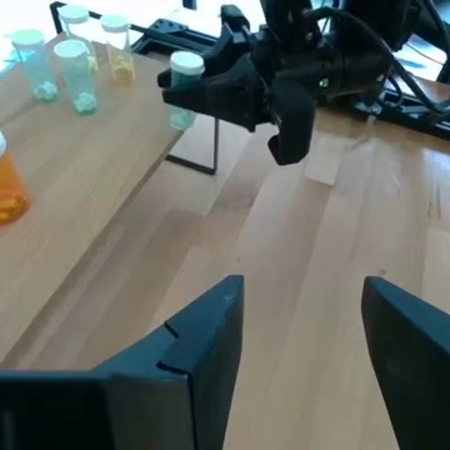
The pale blue bottle at (x=186, y=64) is the destination. Which way should the tiny bottle at (x=29, y=38) be pushed: left or right?
Answer: right
Quick one: down or up in the image to get the gripper lined up with the pale blue bottle at (x=186, y=64)?
Answer: up
